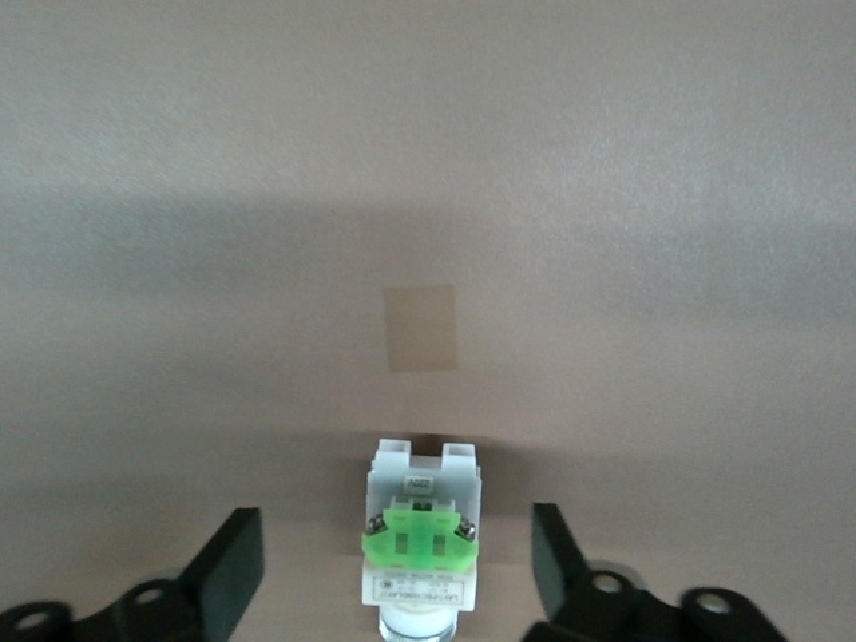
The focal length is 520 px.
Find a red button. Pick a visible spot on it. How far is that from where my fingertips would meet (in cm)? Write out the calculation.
Where the fingertips would meet: at (399, 522), depth ≈ 16.4 cm
Red button: at (419, 549), depth ≈ 16.2 cm
Ahead = object depth - fingertip depth = 16.2 - 16.4 = -0.2 cm
Right of the fingertips ≈ 0.6 cm
Down from the fingertips ≈ 0.7 cm
Straight-line distance = √(ahead² + right² + down²) = √((-0.2)² + 0.6² + 0.7²) = 0.9 cm
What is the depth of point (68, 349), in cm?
17.7
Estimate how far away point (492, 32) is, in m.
0.15
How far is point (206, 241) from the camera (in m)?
0.17
